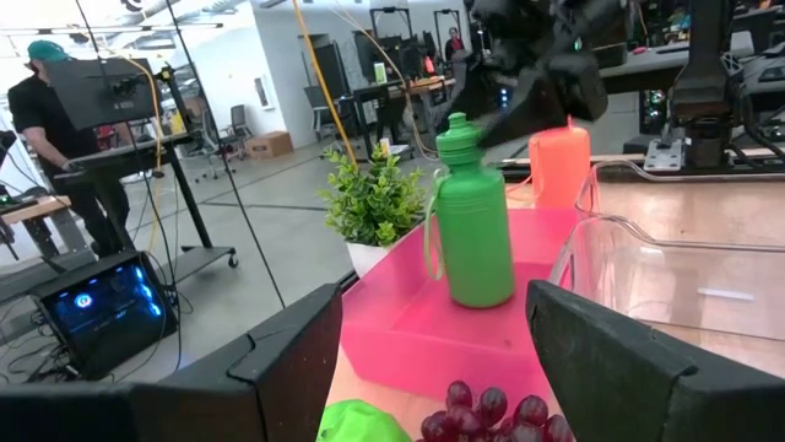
Q1. Starting at the gripper's fingertips, how far do you go along each camera axis (x right, y down, z forward) to get to the small leafy plant? Answer in cm as x, y, z.
A1. (-3.4, -4.9, 33.6)

Q2. What is the 3D position of the green bottle relative to the camera, given as x, y, z in cm with axes x right, y down, z forward?
A2. (7.1, -2.2, 37.8)

